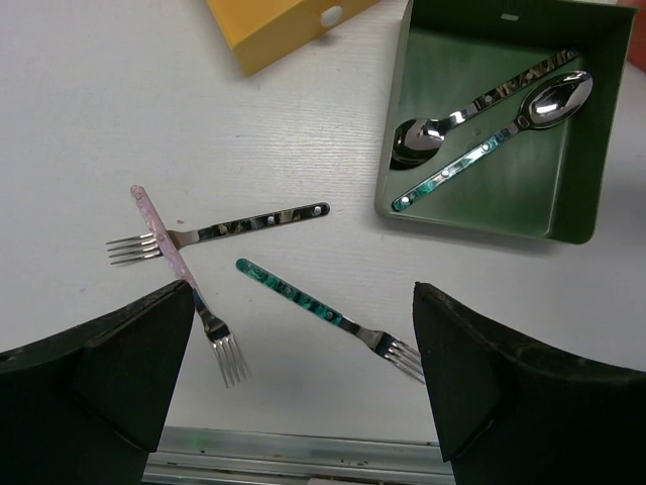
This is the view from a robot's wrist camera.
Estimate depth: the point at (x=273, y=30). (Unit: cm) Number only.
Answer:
33.2
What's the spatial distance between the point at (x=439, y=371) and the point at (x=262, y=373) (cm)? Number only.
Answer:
30.8
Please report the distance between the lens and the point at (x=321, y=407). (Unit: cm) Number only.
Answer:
39.7
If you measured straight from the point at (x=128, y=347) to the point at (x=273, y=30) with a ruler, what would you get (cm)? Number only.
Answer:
31.2
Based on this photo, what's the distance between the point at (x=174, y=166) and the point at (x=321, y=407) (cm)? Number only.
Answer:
28.2
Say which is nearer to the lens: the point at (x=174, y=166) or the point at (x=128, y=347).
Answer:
point at (x=128, y=347)
